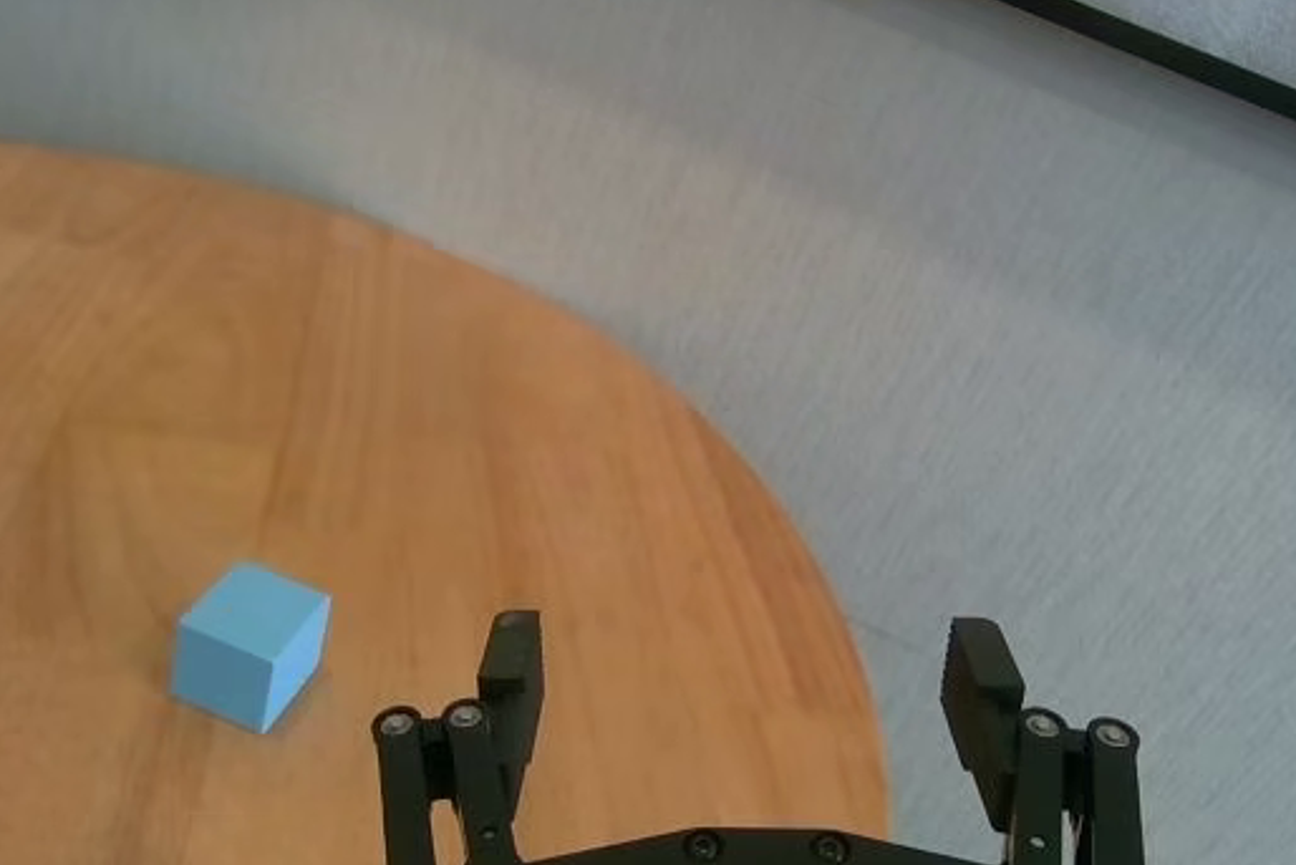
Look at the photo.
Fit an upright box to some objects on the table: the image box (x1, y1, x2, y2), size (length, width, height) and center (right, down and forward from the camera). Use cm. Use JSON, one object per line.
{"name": "blue cube", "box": [171, 562, 330, 734], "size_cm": [3.4, 2.8, 3.1], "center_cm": [-11.3, 6.4, 29.2]}

